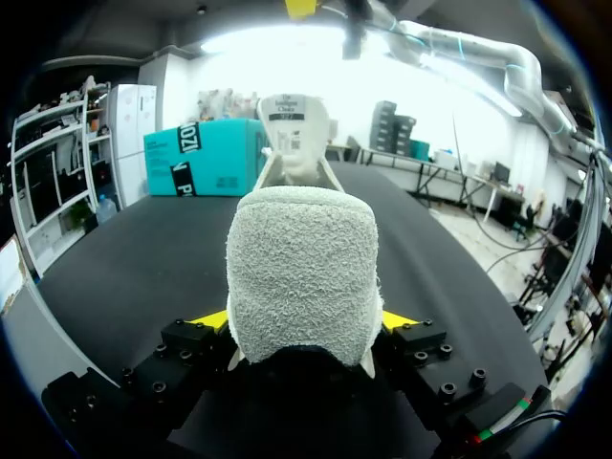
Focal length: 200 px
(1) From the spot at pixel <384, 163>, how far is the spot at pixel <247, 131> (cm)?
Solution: About 313.6 centimetres
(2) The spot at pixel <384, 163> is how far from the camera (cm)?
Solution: About 297.2 centimetres
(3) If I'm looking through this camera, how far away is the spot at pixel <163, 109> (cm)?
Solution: About 207.5 centimetres
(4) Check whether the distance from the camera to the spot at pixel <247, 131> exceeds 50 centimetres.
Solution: No
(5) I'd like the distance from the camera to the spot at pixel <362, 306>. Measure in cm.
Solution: About 6.9 centimetres
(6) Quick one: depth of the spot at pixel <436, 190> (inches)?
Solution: About 120.9 inches
